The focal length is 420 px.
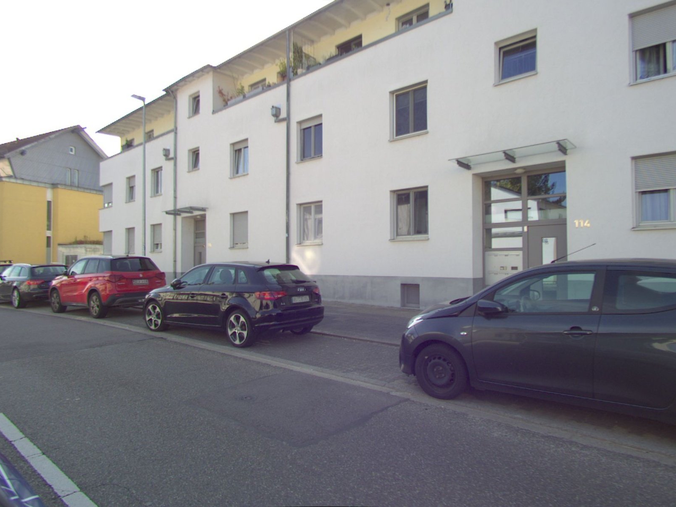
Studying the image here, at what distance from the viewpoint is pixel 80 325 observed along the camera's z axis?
9.32 metres

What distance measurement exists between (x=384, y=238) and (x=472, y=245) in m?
2.55

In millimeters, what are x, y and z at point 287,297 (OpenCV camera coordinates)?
(-842, 720, 7057)

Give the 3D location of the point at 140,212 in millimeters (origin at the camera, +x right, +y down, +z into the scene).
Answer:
(-10267, -2076, 21728)

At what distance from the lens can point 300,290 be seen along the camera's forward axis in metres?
7.32

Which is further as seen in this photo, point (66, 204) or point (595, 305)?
point (66, 204)

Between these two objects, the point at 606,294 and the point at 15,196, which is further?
the point at 15,196

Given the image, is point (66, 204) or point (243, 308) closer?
point (243, 308)

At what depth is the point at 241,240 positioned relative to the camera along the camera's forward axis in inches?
645

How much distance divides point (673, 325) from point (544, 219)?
6.98 m

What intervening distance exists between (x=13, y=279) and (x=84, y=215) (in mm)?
23996

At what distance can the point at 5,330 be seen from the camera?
8616 mm

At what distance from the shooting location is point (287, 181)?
14327 mm

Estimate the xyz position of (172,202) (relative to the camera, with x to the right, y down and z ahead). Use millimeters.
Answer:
(-7787, -2357, 19693)

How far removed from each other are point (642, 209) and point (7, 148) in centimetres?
4411

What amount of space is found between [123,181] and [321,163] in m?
15.0

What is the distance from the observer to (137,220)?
2201 cm

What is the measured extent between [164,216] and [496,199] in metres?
15.6

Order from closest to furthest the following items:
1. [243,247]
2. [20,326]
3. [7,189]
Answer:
[20,326], [243,247], [7,189]

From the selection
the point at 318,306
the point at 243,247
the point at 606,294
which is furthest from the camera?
the point at 243,247

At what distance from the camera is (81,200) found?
34.8 m

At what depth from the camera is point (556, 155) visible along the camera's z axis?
901 cm

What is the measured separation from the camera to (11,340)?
7560 mm
